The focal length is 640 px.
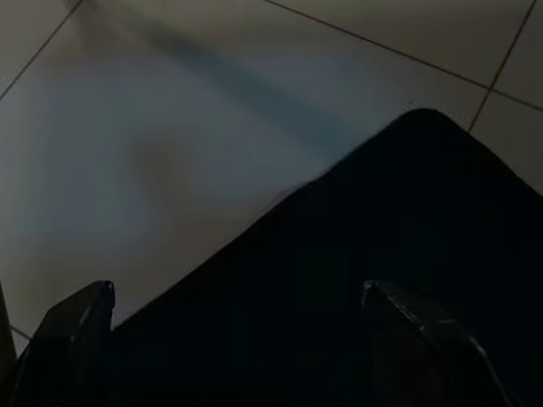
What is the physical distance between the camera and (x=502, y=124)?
0.847 meters

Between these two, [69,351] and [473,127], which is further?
[473,127]

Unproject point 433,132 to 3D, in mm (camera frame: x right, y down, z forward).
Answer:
(201, -89, 836)

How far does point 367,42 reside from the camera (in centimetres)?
88.5

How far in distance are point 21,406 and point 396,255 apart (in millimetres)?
706

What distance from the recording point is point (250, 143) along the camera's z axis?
2.658 feet

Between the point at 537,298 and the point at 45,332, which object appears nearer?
the point at 45,332

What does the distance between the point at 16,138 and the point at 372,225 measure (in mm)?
452

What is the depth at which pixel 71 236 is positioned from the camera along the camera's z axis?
0.729m

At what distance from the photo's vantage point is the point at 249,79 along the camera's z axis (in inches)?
33.50

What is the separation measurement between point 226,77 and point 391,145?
0.229 metres

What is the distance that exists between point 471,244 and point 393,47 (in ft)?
0.948

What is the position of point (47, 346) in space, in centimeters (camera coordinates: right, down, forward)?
(-3.0, 1.9, 8.3)

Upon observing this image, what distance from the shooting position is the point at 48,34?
0.847m

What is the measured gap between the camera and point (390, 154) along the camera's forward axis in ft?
2.682

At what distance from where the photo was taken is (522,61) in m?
0.886

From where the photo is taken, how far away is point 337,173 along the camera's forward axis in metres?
0.801

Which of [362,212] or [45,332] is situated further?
[362,212]

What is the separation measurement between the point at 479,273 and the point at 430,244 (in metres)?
0.062

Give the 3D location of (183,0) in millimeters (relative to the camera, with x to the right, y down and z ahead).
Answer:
(-123, -280, 886)

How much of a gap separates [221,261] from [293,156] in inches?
6.54
